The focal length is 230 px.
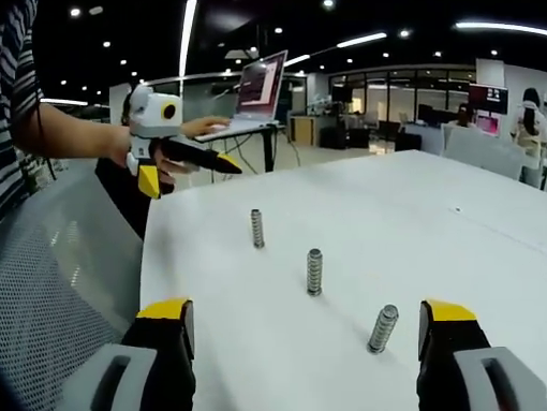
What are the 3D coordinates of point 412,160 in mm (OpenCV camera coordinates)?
(576, -192, 814)

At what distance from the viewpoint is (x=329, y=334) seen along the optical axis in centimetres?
18.6

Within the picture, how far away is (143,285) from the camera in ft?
0.853

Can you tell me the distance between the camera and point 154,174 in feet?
0.763

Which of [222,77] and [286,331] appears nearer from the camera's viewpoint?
[286,331]

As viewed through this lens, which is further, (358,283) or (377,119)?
(377,119)

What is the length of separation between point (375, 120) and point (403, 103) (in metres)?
0.909

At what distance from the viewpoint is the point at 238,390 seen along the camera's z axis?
0.455ft

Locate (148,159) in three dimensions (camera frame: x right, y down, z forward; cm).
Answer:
(-15.7, -5.7, 25.0)

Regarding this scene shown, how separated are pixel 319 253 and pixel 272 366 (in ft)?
0.389

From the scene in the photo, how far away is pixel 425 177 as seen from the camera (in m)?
0.599

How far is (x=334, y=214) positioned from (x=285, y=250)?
5.69 inches

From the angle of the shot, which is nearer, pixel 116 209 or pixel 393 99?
pixel 116 209

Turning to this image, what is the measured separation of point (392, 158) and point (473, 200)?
0.465m

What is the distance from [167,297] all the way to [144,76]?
6.510m

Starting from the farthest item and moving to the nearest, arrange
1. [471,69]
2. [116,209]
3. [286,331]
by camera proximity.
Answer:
[471,69], [116,209], [286,331]

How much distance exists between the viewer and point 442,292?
200 millimetres

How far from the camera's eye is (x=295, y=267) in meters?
0.286

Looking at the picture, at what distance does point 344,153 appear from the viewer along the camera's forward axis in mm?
4593

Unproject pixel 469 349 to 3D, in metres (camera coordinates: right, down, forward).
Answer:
(0.092, 0.071, 0.062)

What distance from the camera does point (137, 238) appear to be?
368 mm

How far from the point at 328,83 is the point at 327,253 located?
6.191 meters

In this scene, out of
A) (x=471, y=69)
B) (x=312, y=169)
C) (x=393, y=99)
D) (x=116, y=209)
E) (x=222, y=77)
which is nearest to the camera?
(x=116, y=209)
